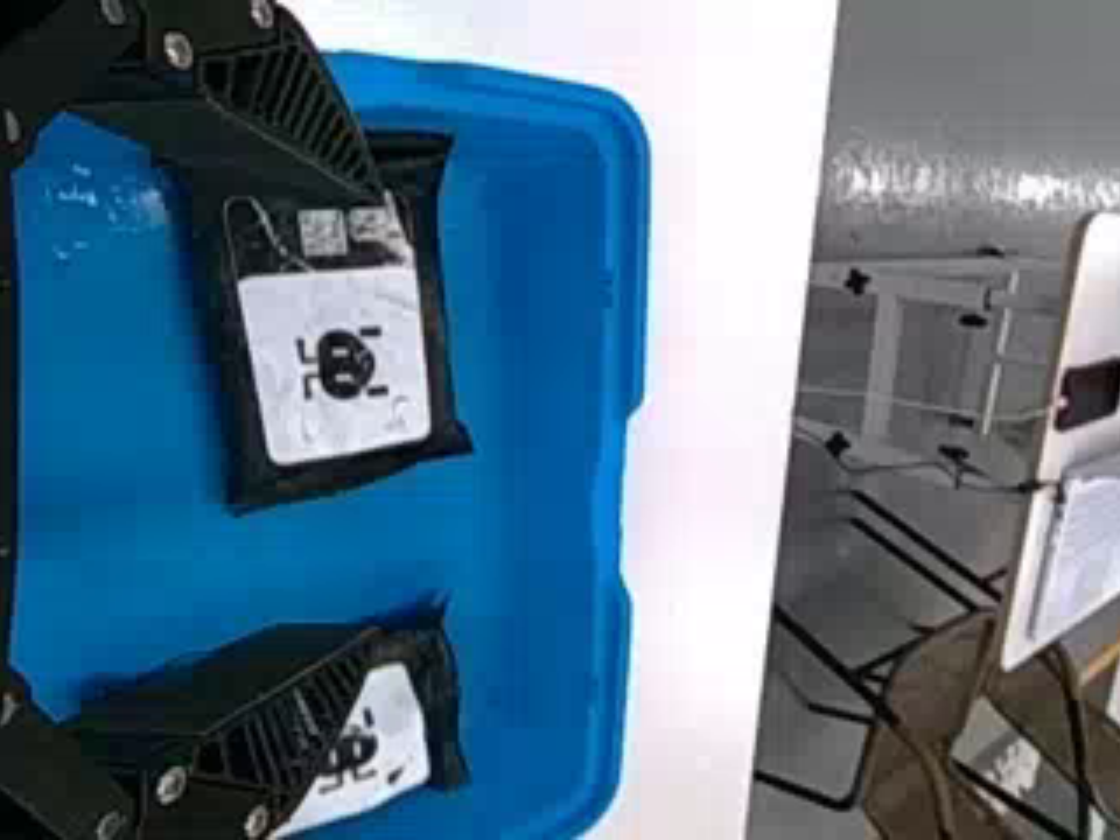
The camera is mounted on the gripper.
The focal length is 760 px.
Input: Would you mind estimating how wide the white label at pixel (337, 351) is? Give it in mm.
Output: 57 millimetres
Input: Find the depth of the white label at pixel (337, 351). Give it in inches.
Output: 10.4 inches
